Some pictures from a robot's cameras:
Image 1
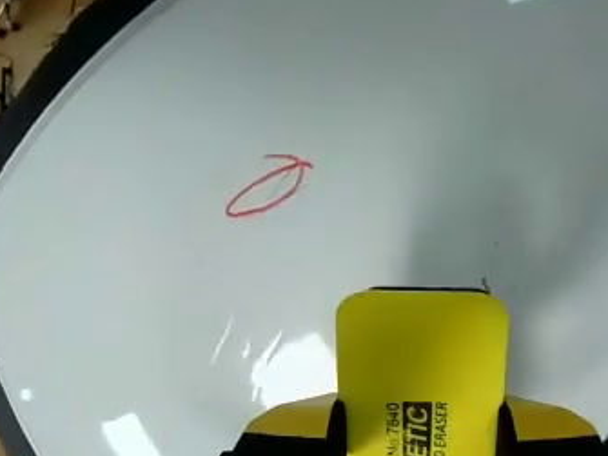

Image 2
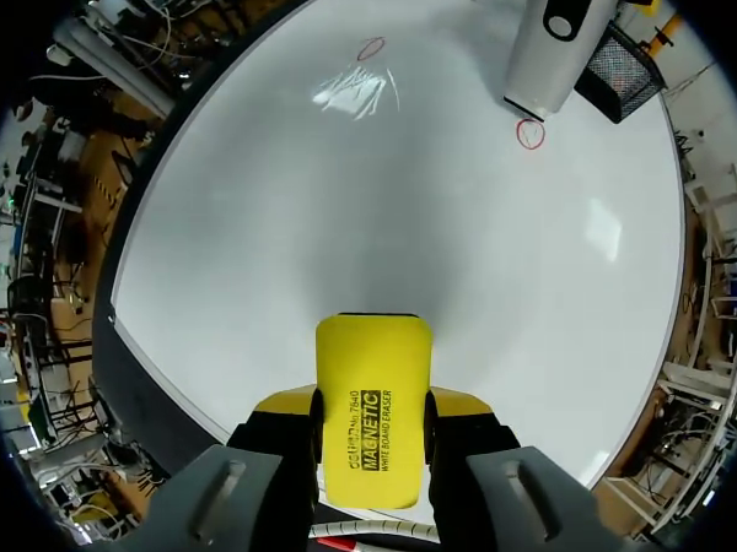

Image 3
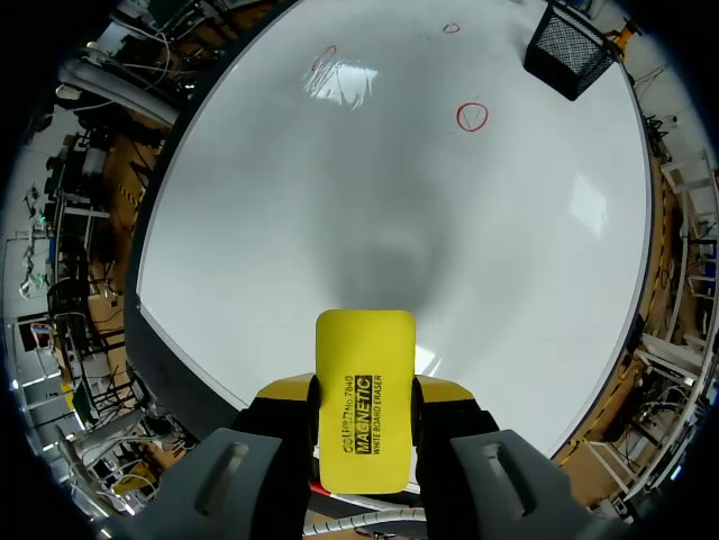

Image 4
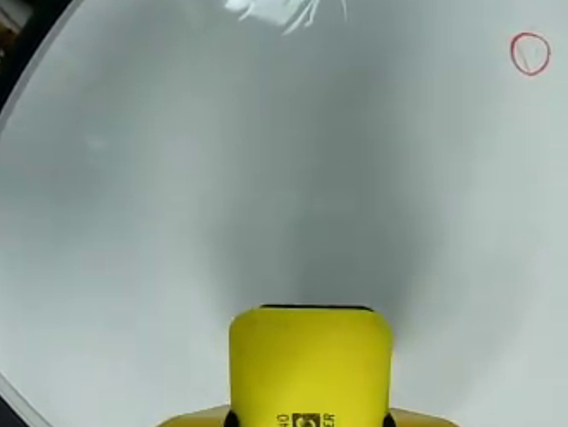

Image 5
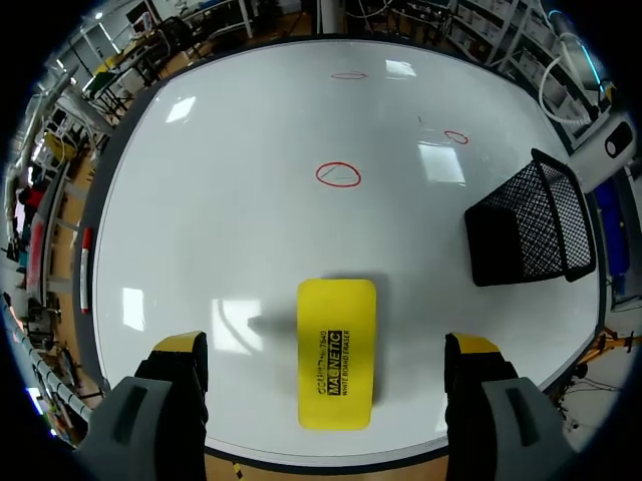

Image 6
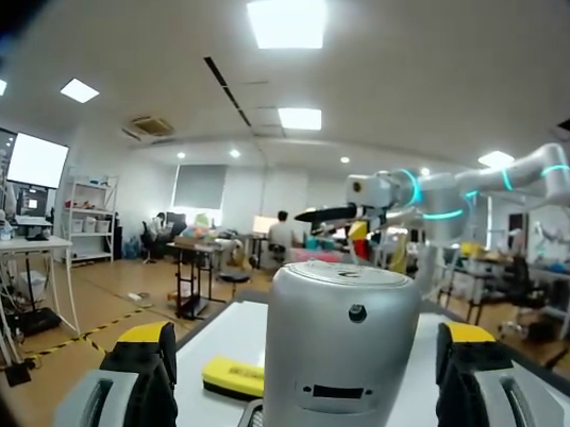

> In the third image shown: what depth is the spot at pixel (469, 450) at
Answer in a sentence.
It's roughly 0.046 metres from the lens.
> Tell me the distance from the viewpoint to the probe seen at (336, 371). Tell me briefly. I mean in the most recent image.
Estimated at 0.055 metres.
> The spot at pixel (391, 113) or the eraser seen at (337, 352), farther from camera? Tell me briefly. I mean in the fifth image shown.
Probably the spot at pixel (391, 113).
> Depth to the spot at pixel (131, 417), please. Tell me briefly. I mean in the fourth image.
About 0.161 metres.
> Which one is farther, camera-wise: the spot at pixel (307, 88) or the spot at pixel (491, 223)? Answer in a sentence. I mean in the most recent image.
The spot at pixel (491, 223) is further away.
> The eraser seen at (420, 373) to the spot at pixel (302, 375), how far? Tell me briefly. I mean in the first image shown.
Somewhere around 0.101 metres.
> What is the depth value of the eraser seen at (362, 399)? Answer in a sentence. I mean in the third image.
It's roughly 0.089 metres from the lens.
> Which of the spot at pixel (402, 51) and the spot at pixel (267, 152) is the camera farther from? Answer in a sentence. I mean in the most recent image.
The spot at pixel (267, 152) is the farther one.
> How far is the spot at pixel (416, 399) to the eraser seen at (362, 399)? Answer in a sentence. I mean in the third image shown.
It comes to 0.022 metres.
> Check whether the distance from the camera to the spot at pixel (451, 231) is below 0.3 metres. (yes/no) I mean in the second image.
yes
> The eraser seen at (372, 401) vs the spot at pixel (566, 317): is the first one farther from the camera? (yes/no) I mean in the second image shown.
no
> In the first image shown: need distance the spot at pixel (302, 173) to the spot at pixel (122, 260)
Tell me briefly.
0.124 metres
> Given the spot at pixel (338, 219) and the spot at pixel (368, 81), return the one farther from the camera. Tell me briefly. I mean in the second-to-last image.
the spot at pixel (368, 81)
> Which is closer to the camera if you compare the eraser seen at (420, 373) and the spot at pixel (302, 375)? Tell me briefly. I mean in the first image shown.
Looks like the eraser seen at (420, 373).
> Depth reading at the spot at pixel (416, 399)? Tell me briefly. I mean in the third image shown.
0.084 metres or so.
